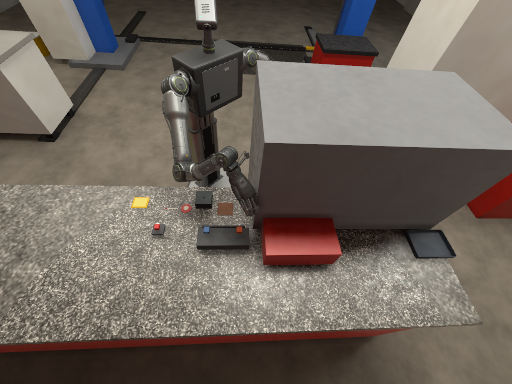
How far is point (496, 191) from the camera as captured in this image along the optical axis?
237.3 cm

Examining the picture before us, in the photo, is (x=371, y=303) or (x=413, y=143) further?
(x=371, y=303)

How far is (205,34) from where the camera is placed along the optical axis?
3.753 feet

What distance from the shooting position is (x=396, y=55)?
2.068m

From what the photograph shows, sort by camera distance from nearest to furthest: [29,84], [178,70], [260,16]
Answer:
1. [178,70]
2. [29,84]
3. [260,16]

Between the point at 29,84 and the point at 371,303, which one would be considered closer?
the point at 371,303

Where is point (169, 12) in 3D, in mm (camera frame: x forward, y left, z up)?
(5653, 2121, 4401)

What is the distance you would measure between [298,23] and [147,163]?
5590mm

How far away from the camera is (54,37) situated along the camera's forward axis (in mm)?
3537

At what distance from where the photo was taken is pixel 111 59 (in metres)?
3.893

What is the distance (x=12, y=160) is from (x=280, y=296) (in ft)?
10.856

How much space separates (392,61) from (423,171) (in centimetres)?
173.5

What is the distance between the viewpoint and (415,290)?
3.718ft

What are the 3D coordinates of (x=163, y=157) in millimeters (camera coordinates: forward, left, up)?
(2767, 1110, 414)

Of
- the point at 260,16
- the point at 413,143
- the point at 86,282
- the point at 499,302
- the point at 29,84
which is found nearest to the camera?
the point at 413,143

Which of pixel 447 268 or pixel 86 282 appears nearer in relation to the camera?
pixel 86 282

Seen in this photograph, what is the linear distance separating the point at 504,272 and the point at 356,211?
225.0 centimetres

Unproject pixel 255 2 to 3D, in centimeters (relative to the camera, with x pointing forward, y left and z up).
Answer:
(663.8, 1.4, 545.6)

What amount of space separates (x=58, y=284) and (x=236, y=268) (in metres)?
0.794

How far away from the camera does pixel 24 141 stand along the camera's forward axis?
2.754m

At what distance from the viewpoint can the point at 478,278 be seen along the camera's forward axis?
2152 mm

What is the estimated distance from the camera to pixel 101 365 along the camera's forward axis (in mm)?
1576

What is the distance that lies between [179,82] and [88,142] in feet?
7.839
